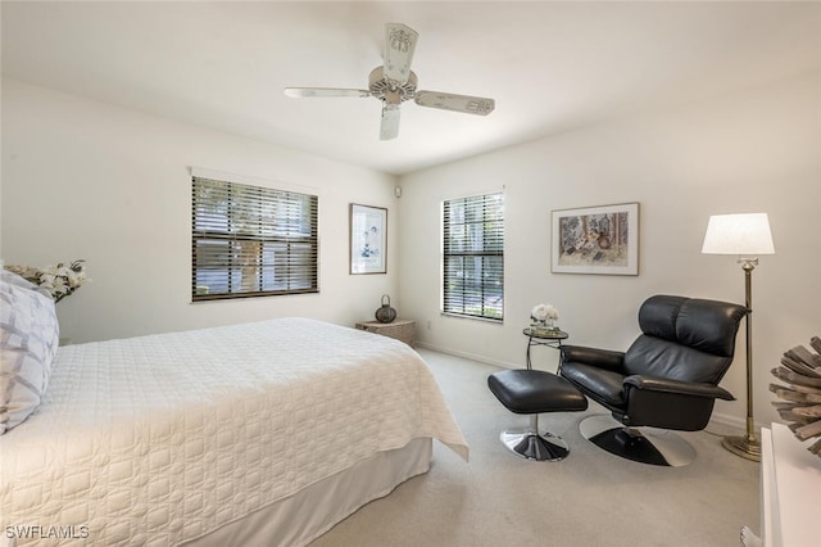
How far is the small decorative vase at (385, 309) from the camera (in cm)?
479.7
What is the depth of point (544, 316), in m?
3.277
